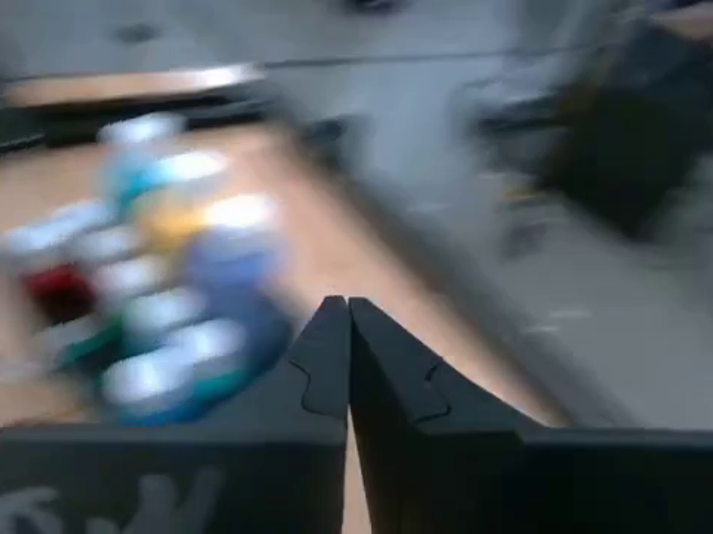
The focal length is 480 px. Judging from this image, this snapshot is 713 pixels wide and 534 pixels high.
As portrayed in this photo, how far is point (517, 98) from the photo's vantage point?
2.909 m

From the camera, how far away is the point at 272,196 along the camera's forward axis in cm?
54.3

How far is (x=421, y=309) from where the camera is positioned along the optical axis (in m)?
0.470

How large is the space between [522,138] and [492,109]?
0.804 feet

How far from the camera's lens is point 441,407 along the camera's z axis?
0.063 metres

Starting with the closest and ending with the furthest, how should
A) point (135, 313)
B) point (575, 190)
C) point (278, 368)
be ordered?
point (278, 368)
point (135, 313)
point (575, 190)

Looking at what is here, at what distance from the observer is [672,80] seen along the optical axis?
241.0cm

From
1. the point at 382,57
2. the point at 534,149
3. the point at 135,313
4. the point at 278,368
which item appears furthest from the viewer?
the point at 382,57

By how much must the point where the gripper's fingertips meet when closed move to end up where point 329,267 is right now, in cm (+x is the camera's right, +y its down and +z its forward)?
(-2.8, -1.8, 37.1)

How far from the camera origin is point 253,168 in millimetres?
573

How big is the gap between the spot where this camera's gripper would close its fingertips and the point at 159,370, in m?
0.170

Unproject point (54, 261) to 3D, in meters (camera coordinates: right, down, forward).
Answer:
(-0.192, -0.003, 0.287)

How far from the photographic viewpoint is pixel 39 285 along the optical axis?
290mm

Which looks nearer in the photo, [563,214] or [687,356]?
[687,356]

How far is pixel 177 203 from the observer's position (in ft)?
0.927

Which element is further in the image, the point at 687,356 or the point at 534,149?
the point at 534,149

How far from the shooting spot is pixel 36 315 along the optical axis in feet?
0.982

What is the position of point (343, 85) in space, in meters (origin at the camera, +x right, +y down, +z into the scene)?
(-0.083, -1.118, 2.960)

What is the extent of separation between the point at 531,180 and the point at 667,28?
88.6 centimetres

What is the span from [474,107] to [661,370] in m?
1.824

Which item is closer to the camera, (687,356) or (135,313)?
(135,313)

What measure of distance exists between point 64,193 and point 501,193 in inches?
86.97

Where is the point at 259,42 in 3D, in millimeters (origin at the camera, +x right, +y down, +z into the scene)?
(-658, -1516, 3180)

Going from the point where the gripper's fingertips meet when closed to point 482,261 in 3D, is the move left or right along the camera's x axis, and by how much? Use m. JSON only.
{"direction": "right", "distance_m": 0.498}

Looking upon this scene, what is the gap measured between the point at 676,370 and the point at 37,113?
2.031 metres

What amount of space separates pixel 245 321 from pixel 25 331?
0.203 meters

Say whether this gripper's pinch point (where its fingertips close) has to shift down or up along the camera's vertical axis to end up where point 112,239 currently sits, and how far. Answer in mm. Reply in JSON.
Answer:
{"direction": "up", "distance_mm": 37}
